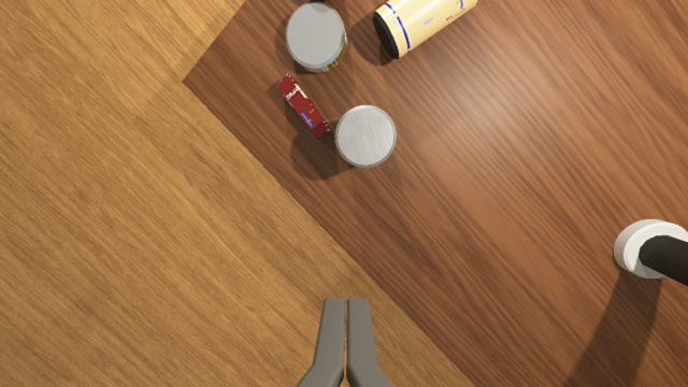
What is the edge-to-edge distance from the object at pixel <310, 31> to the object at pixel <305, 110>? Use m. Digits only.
0.021
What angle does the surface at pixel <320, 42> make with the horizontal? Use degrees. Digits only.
0
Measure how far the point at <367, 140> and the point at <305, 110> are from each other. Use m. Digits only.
0.128
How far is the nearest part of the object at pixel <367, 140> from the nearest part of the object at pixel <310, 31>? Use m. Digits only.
0.079
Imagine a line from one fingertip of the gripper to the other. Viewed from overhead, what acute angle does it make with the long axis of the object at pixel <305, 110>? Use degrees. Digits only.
52
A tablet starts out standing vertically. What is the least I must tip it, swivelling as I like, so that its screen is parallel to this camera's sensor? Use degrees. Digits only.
77
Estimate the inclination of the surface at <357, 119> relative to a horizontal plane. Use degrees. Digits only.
0
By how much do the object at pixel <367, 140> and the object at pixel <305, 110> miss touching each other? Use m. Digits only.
0.020
